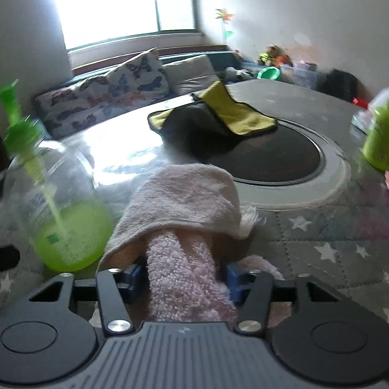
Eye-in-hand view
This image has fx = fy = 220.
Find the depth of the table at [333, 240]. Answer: 18.6 centimetres
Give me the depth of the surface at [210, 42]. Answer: 263.6 centimetres
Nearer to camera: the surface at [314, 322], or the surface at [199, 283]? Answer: The surface at [314, 322]
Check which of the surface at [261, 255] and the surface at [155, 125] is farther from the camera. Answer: The surface at [155, 125]
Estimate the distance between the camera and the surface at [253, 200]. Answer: 24.2 centimetres
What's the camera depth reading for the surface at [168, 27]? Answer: 239.9 centimetres
